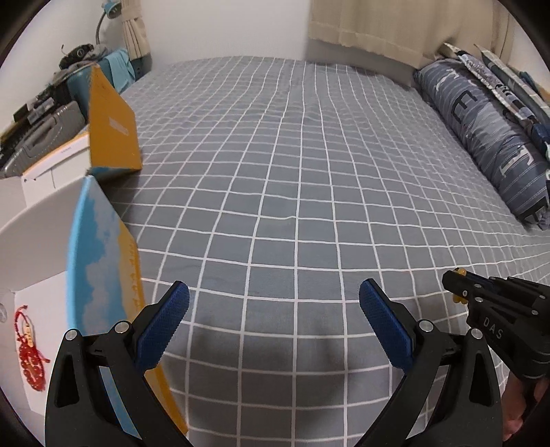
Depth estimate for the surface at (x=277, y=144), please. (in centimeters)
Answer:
38.9 cm
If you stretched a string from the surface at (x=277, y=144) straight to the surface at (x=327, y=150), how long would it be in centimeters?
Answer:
9.9 cm
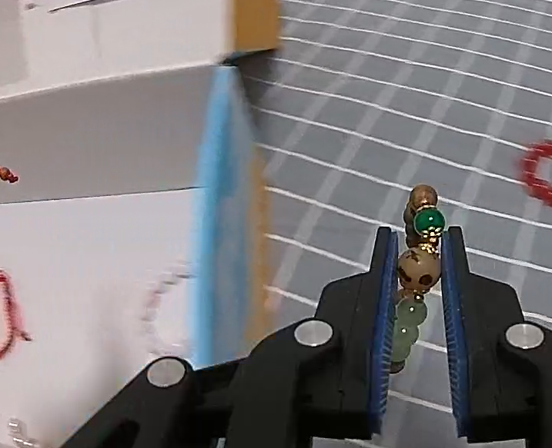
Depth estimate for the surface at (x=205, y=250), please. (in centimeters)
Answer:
21.5 cm
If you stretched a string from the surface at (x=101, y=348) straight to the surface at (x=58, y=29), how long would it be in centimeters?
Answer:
38.8 cm
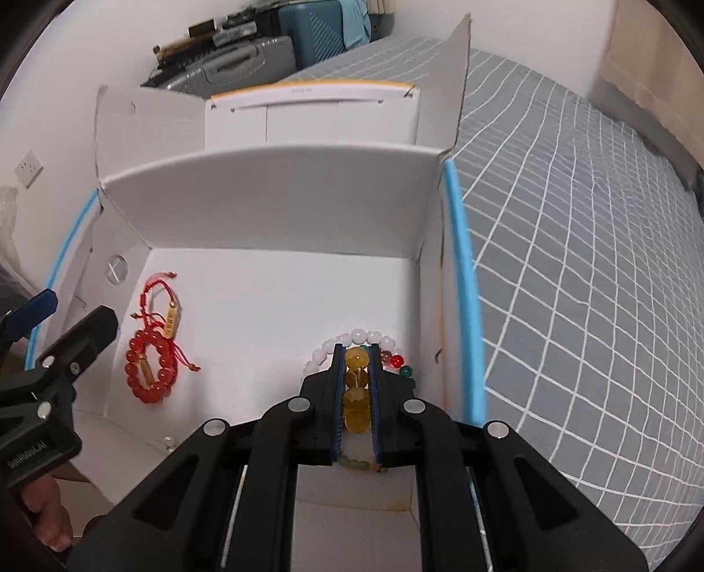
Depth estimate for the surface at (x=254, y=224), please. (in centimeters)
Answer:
22.7 cm
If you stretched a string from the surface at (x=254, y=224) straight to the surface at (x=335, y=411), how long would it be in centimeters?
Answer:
19.9 cm
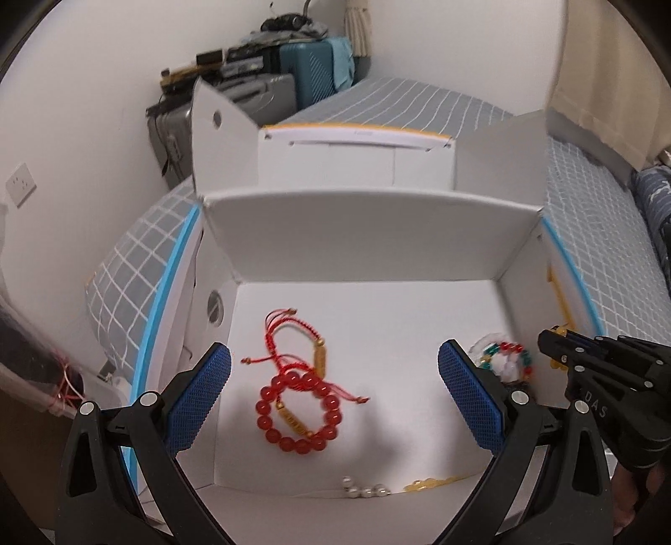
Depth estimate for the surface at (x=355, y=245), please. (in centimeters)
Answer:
24.0 cm
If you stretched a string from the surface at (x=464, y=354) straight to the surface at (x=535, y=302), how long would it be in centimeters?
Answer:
20.2 cm
